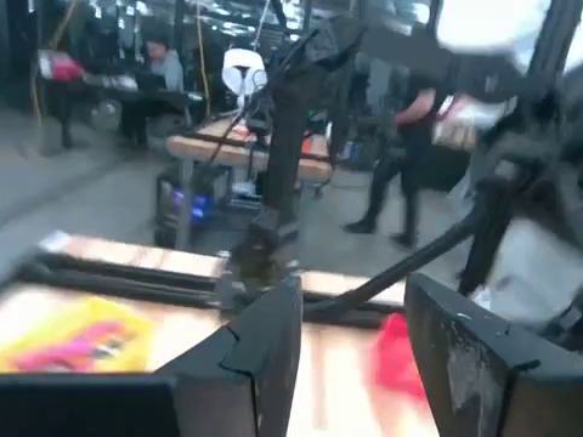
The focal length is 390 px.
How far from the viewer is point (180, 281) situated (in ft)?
2.350

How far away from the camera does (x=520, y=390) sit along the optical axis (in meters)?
0.053

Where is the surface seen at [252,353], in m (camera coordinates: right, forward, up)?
(-0.006, 0.063, -0.022)

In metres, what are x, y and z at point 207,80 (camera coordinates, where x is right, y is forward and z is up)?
(-0.873, 4.205, 1.443)

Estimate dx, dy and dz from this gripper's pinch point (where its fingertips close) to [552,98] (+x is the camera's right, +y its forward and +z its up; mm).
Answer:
(258, 287, 147)

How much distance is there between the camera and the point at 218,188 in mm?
3036

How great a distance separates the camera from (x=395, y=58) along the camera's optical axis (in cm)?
46.1

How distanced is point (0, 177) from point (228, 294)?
3.572 metres

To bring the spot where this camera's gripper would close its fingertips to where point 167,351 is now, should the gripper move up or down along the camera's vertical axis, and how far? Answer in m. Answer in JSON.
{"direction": "down", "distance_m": 0.167}

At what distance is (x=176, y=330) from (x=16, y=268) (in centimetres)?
29.2

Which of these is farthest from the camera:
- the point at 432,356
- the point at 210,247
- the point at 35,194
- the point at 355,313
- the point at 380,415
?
the point at 35,194

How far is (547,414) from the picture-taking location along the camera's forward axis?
1.88 inches

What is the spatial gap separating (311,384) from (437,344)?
500mm

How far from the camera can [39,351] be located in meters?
0.472

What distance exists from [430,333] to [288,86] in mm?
482

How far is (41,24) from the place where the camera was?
4087mm

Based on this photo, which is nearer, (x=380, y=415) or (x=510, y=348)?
(x=510, y=348)

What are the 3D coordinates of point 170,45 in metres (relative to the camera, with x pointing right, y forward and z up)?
(-1.219, 4.105, 1.761)

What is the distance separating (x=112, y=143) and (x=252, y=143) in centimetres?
303.5

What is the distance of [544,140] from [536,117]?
0.132ft

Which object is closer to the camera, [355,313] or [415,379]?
[415,379]

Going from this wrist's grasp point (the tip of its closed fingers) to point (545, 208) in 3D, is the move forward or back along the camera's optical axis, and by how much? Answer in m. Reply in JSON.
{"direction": "forward", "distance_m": 0.241}

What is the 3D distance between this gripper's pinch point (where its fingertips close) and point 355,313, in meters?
0.606

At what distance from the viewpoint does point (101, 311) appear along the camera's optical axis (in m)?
0.550

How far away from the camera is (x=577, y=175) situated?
0.353m

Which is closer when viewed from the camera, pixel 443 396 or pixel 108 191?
pixel 443 396

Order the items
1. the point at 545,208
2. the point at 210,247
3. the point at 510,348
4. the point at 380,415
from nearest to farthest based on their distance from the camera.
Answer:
the point at 510,348
the point at 545,208
the point at 380,415
the point at 210,247
